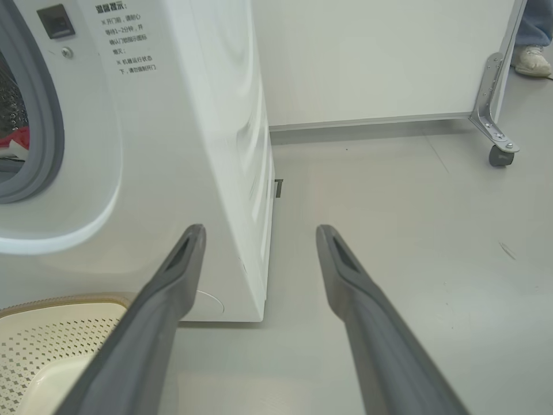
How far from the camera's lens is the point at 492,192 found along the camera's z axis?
696mm

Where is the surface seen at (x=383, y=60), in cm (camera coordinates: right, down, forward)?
(26.0, -36.0, 75.0)

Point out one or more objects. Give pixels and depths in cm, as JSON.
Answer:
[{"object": "washing machine", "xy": [158, 143], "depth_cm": 24.9}, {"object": "caster", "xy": [500, 156], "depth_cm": 74.0}]

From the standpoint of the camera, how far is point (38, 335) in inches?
15.91

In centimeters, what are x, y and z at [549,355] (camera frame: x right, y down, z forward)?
(39.5, 21.4, 41.4)

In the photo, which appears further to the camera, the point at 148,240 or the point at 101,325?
the point at 101,325

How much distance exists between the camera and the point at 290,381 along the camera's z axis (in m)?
0.412

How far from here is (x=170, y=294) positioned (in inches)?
3.09

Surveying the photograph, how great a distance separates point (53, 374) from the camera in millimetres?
431

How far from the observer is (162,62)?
20.8 centimetres

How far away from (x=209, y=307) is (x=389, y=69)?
71.3cm

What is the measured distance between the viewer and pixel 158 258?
13.98 inches

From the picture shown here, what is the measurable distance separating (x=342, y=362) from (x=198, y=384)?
22.6 cm

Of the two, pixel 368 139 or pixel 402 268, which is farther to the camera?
pixel 368 139

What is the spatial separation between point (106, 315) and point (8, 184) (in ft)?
0.748

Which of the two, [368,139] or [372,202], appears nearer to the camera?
[372,202]

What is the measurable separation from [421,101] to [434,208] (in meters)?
0.321

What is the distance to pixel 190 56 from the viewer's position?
8.70 inches
